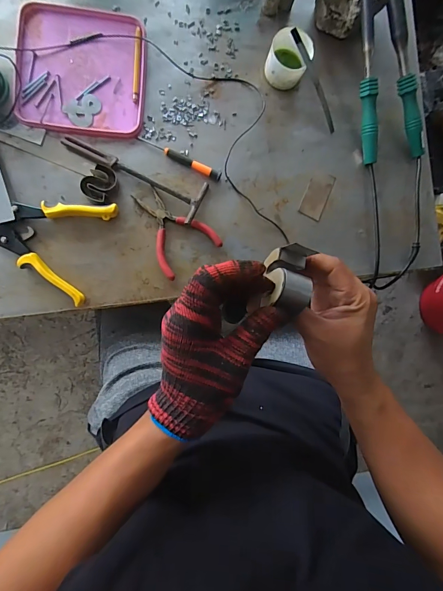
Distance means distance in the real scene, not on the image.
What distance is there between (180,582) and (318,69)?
2.356ft

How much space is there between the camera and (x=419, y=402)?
1437 millimetres

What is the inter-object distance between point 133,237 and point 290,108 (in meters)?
0.338

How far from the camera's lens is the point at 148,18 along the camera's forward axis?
1.776 feet

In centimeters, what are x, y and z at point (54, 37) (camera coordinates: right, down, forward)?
(-25.4, -39.3, 51.7)

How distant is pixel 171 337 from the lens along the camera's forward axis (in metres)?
0.265

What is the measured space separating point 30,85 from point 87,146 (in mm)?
118

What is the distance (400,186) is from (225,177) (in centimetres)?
30.7

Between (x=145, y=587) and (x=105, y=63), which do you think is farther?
(x=105, y=63)

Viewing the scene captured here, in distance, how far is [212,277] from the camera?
0.848 ft

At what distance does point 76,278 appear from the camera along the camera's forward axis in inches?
20.31

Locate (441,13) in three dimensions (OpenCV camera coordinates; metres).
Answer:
(0.823, -1.055, 1.270)

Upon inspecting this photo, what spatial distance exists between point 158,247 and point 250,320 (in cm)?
29.3

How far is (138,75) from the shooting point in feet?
1.739

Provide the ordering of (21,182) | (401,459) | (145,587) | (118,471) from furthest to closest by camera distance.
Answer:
(21,182) > (401,459) > (118,471) > (145,587)

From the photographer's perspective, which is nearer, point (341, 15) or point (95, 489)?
point (95, 489)

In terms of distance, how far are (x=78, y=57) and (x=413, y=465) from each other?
69.8 centimetres

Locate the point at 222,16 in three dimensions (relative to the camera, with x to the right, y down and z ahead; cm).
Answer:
(0.1, -45.7, 55.6)

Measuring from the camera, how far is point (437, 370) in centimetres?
144.5

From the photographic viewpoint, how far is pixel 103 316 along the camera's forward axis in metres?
0.632

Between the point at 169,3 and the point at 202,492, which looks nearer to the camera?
the point at 202,492

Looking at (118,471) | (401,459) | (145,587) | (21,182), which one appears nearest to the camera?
(145,587)

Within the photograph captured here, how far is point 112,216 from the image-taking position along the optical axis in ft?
1.680
